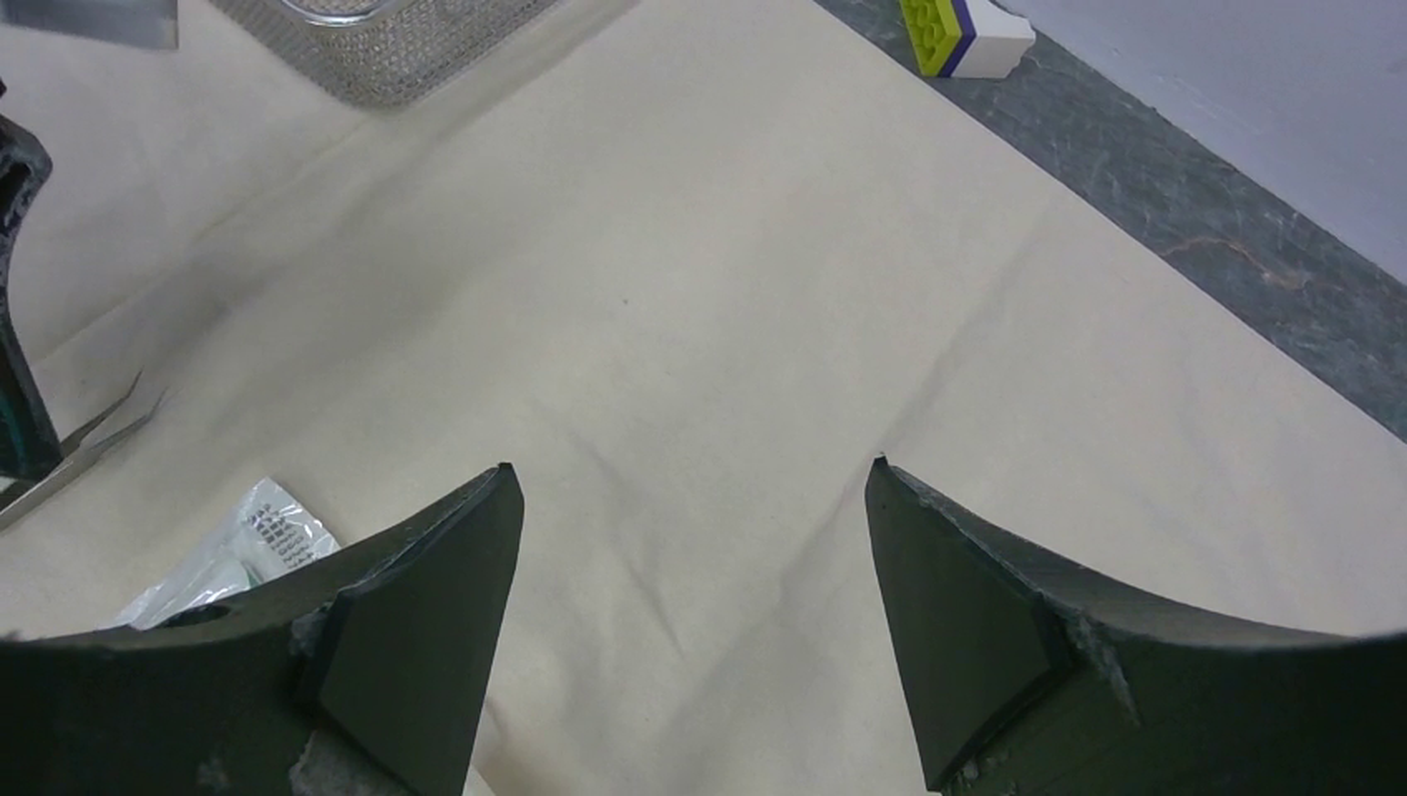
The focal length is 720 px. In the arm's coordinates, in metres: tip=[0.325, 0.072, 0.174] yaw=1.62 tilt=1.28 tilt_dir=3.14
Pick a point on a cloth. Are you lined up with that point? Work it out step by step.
Cloth: pixel (676, 274)
Going straight down, the gripper lands at: (624, 584)
Error right in the picture: about 0.018 m
Error up in the picture: about 0.148 m
Picture right, in the arm's axes = (cos(yaw), sin(yaw)) = (cos(1.62), sin(1.62)) = (-0.049, 0.999)
Picture up, in the arm's axes = (-sin(yaw), cos(yaw)) = (-0.999, -0.049)
Move = error right * picture right + error up * picture up = 0.018 * (-0.049, 0.999) + 0.148 * (-0.999, -0.049) = (-0.149, 0.011) m
New position = tip + move = (0.325, 0.072) + (-0.149, 0.011) = (0.176, 0.083) m
Length of the move = sqrt((-0.149)^2 + 0.011^2) = 0.149 m
Lined up (within 0.02 m)? 0.149 >= 0.02, so no
